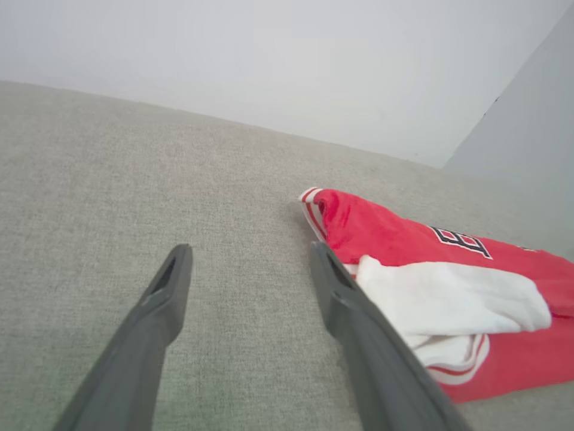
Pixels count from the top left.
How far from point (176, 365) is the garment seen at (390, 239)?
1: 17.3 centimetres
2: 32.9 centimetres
1
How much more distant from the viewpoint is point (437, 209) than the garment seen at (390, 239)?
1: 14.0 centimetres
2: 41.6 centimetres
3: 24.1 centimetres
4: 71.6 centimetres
1
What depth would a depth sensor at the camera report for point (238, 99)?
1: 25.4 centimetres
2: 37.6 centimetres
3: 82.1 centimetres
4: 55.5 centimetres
4
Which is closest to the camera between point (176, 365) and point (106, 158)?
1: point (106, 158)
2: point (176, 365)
2
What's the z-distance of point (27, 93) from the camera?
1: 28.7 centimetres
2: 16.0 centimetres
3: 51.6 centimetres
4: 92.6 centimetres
1
